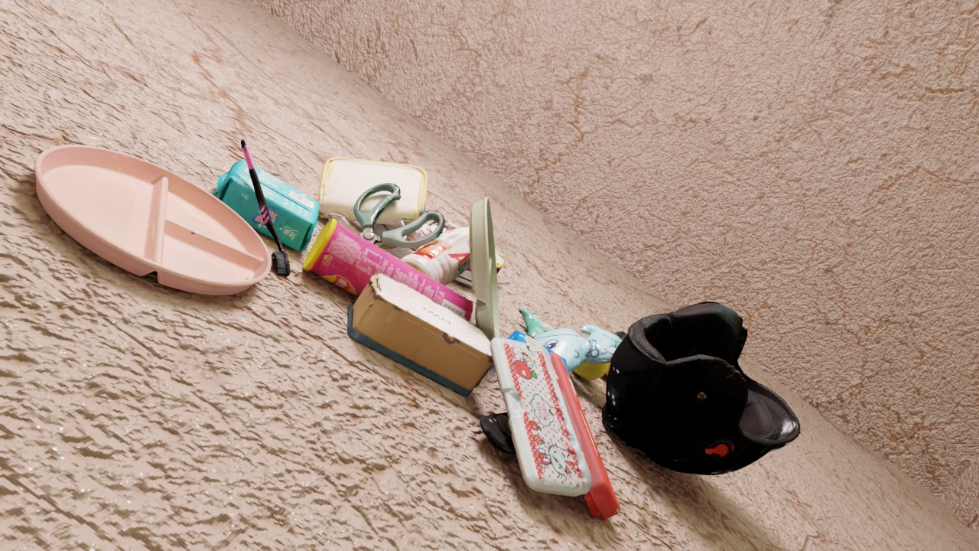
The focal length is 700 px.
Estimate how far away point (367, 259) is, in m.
0.85
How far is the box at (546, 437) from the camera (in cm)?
78.9
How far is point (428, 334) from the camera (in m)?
0.79
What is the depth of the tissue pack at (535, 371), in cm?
96.8
